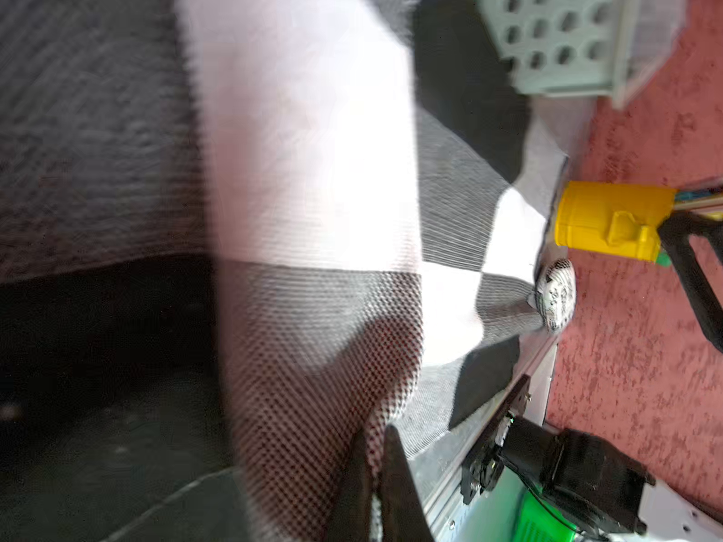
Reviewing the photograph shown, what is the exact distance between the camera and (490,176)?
0.23 metres

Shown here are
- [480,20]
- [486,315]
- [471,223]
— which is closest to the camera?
[480,20]

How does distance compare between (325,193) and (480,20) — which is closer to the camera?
(325,193)

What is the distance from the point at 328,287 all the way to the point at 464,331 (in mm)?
179

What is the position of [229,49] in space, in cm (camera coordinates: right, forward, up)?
(-3.2, 7.7, 5.1)

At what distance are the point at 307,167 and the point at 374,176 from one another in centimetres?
2.4

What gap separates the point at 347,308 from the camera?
97mm

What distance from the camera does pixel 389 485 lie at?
0.233 feet

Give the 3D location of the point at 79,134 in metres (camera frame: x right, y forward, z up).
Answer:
(-0.064, 0.073, 0.029)

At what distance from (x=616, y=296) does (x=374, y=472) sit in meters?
0.66

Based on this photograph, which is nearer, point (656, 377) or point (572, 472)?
point (572, 472)

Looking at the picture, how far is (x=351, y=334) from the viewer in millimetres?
97

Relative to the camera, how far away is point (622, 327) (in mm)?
545

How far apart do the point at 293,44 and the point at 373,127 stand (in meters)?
0.03

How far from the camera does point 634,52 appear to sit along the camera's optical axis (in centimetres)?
15.5

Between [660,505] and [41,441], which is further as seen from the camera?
[660,505]

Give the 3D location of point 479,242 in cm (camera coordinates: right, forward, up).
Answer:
(9.5, 24.1, 2.1)

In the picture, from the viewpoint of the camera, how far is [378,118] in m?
0.10

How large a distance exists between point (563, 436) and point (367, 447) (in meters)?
0.39

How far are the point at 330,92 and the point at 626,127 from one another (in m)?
0.61

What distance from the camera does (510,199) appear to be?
270 mm

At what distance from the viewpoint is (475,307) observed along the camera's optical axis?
261 millimetres

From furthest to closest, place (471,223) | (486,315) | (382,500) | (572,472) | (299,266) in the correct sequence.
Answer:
(572,472) → (486,315) → (471,223) → (299,266) → (382,500)
